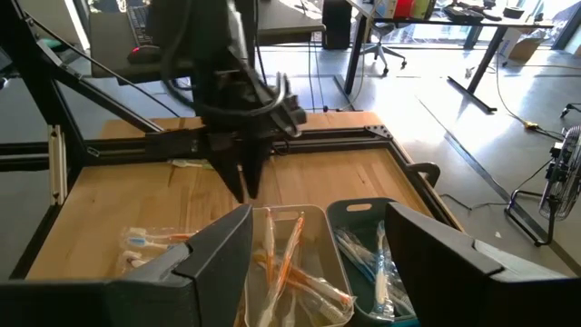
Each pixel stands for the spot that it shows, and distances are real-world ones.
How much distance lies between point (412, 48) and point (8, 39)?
13.768ft

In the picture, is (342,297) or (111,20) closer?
(342,297)

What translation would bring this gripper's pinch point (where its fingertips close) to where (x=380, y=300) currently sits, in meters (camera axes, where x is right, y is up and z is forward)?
(0.102, -0.164, 0.279)

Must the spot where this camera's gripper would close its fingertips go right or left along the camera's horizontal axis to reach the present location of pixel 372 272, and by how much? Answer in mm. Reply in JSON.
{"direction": "right", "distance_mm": 109}

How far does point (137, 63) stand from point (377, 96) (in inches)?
93.04

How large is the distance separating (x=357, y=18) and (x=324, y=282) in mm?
2603

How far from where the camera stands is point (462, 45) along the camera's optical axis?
4023mm

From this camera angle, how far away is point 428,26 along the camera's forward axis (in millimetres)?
3738

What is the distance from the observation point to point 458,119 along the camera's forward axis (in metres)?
2.646

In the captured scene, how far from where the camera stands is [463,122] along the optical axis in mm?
2624

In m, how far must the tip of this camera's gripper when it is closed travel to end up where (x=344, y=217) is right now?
0.431

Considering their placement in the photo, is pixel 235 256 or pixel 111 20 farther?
pixel 111 20

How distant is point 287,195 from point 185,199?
20.5 cm

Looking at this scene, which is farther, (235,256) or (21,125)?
(21,125)

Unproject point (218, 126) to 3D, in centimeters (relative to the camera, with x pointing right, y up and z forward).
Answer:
(-8.0, 3.7, 30.0)

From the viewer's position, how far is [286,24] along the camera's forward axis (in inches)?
42.41

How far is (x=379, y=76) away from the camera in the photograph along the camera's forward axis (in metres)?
3.173

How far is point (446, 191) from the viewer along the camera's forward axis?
1.913 metres

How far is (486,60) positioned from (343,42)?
4.888 feet

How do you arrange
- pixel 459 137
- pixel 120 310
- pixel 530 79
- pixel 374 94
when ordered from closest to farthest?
1. pixel 120 310
2. pixel 459 137
3. pixel 374 94
4. pixel 530 79

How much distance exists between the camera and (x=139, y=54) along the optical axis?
89.3cm

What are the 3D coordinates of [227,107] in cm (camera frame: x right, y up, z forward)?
(-6.9, 5.5, 29.3)

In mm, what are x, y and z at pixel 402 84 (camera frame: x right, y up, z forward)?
(1117, 820, 3078)

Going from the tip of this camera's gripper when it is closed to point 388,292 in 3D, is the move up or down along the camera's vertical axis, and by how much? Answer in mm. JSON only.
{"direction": "down", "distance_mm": 162}

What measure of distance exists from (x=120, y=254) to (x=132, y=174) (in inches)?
7.83

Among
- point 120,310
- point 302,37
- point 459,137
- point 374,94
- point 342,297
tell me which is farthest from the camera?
point 374,94

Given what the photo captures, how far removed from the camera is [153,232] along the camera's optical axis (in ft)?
1.700
